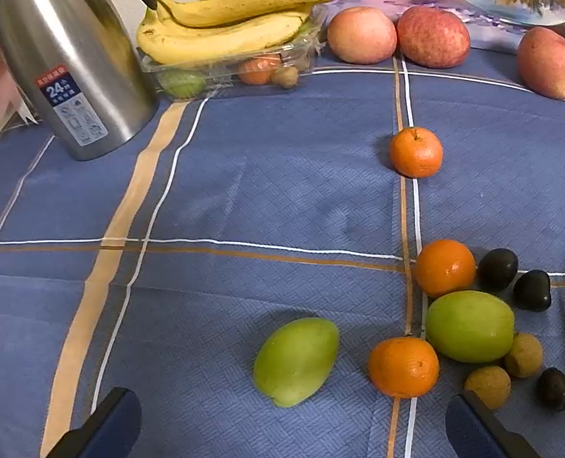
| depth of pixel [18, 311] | 25.8 cm |
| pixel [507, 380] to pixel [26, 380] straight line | 33.1 cm |
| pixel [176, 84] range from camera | 35.5 cm |
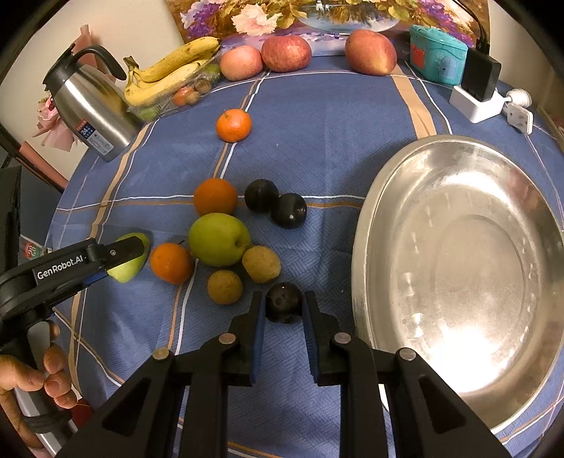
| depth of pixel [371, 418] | 3.9 cm |
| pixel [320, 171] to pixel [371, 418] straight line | 17.1 cm |
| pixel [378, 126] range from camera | 17.4 cm |
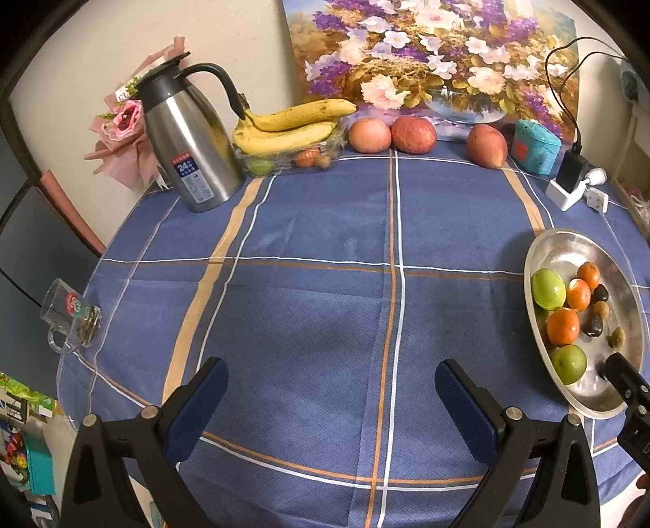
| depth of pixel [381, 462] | 16.0 cm |
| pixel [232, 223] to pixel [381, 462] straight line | 35.0 cm |
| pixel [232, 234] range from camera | 33.0 cm |
